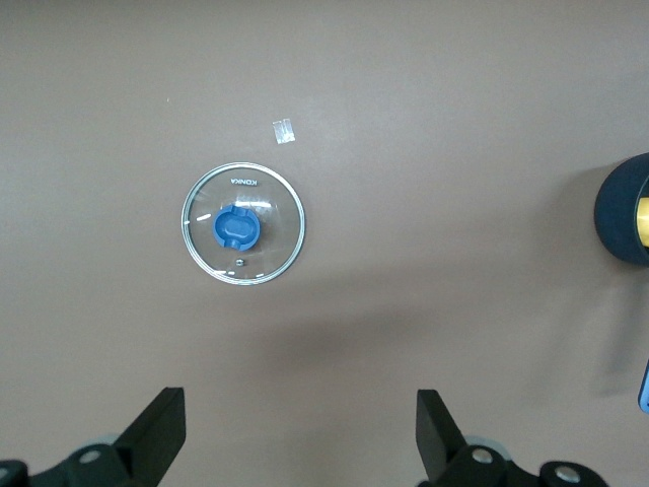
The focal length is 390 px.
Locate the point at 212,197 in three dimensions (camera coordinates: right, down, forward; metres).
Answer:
(-0.162, -0.071, 0.550)

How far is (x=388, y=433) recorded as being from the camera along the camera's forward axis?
0.598 metres

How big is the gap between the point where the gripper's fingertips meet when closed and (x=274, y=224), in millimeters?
407

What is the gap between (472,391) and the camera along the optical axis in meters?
0.588

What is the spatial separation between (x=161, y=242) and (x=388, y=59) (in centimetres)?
40.4

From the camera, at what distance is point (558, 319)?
1.877 ft

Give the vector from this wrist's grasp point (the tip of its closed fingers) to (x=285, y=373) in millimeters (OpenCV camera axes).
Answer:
(-53, 125, 421)

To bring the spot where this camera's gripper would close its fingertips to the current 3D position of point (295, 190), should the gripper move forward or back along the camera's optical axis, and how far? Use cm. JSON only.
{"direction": "forward", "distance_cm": 38.5}

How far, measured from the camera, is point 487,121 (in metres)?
0.535

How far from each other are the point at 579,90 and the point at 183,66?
0.538 metres

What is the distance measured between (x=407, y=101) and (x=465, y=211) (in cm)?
17.2

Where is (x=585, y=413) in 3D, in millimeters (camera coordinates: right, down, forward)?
(392, 251, 592)

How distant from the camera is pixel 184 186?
1.800 ft

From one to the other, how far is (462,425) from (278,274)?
36.3 cm

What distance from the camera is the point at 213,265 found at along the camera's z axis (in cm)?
56.3

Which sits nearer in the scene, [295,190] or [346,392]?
[295,190]

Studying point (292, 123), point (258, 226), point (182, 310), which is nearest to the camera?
point (258, 226)

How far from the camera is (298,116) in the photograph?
1.757ft

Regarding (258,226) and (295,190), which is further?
(295,190)

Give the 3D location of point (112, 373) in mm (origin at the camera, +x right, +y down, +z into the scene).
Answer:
(-324, 189, 587)

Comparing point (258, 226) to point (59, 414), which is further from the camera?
point (59, 414)

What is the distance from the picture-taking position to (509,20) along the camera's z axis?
1.697 ft

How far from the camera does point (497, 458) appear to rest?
103 millimetres

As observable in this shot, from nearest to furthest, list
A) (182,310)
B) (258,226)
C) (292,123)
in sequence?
1. (258,226)
2. (292,123)
3. (182,310)

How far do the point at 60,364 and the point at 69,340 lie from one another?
4.2 cm

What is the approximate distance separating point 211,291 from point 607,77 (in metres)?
0.622

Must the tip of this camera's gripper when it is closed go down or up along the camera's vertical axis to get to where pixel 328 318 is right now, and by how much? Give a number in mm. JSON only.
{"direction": "down", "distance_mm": 40}
